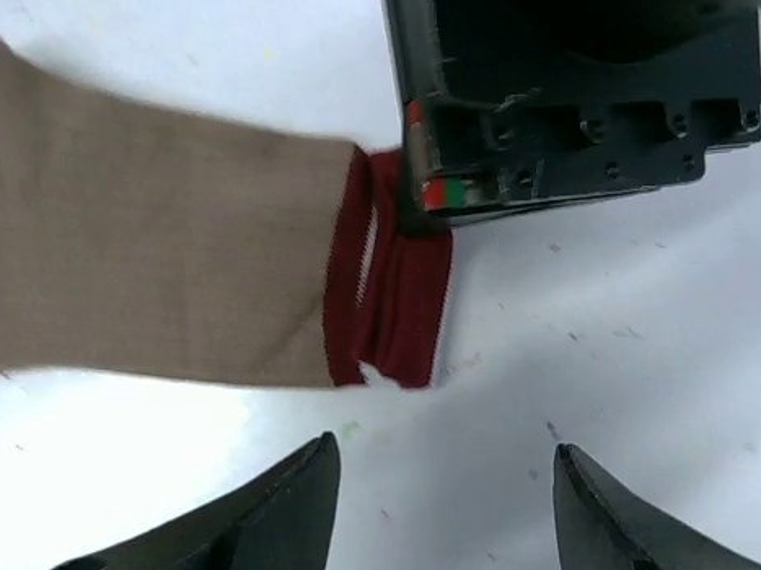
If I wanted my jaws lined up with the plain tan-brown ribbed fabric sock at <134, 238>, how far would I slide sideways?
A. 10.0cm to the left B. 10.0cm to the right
A
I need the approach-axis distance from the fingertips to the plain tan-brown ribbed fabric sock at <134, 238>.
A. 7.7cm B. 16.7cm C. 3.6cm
A
